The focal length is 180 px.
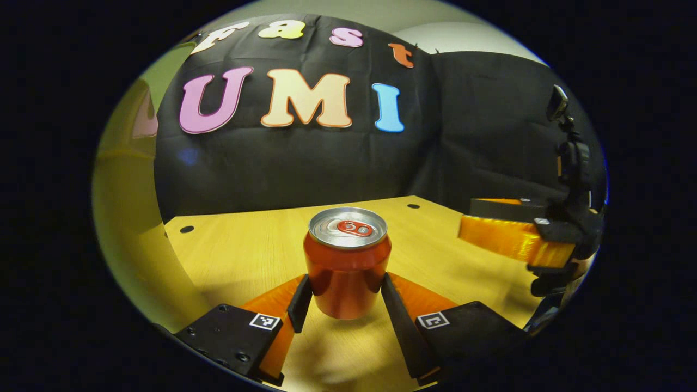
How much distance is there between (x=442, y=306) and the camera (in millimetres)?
72

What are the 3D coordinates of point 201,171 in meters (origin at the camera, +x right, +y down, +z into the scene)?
(-0.486, -0.105, 0.424)

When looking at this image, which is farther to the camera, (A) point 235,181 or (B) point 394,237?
(A) point 235,181

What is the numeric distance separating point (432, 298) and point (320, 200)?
591 millimetres

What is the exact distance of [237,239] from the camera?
0.333 m

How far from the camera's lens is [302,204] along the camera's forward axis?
62.5 centimetres

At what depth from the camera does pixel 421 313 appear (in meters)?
0.070

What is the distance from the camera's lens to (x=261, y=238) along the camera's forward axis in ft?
1.158

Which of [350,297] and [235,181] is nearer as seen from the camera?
[350,297]

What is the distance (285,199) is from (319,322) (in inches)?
19.87

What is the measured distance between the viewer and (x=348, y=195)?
2.289ft

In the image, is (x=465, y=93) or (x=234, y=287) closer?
(x=234, y=287)

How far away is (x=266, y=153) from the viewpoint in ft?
1.689

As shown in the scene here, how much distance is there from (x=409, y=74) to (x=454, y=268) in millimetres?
1027

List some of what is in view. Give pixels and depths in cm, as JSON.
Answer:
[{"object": "pop can", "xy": [347, 261], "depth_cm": 8.6}, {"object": "wooden desktop", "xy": [245, 250], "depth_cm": 29.4}]

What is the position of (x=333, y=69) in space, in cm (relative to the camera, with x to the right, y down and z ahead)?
(-5.5, -60.4, 52.3)

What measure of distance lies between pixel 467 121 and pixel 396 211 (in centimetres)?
63.2

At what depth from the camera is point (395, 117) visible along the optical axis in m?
0.698
